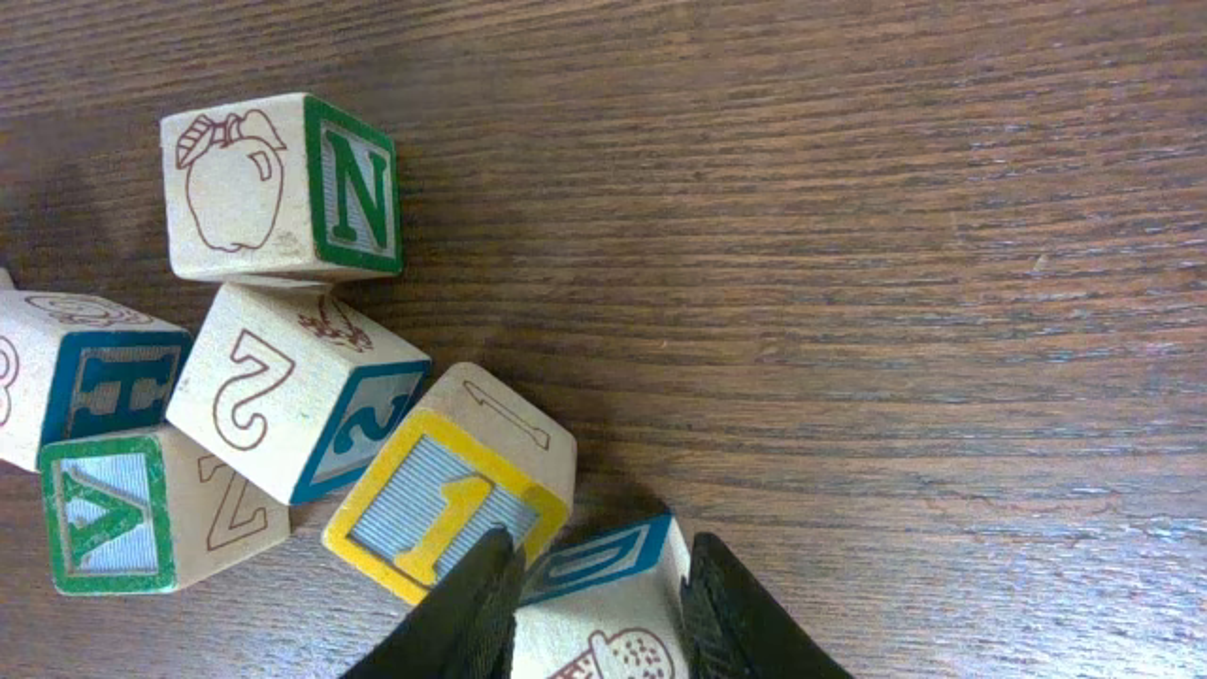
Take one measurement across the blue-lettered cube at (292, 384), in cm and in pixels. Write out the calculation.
Real size ≈ 3.7 cm
Edges: (238, 470), (343, 304)
Apparent size = √((343 − 238)² + (470 − 304)²) = 196 px
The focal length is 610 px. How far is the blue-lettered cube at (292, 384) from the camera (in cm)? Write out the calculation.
Depth = focal length × real size / apparent size = 610 × 3.7 / 196 = 11.5 cm
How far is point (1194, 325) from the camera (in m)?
0.10
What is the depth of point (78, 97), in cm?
15.3
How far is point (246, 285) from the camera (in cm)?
10.9
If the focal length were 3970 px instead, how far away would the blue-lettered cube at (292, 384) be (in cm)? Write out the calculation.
Depth = focal length × real size / apparent size = 3970 × 3.7 / 196 = 74.9 cm
